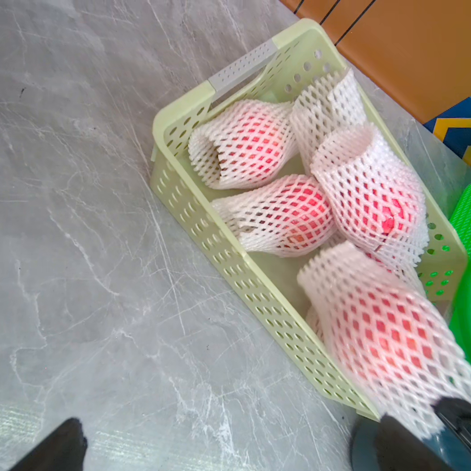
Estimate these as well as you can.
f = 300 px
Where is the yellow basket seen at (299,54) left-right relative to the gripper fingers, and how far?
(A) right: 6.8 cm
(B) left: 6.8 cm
A
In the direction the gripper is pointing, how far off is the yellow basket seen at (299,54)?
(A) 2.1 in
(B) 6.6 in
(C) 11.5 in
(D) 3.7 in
C
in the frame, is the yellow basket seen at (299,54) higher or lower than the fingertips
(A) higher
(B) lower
A
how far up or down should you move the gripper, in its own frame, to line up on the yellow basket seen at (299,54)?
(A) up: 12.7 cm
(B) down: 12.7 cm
A
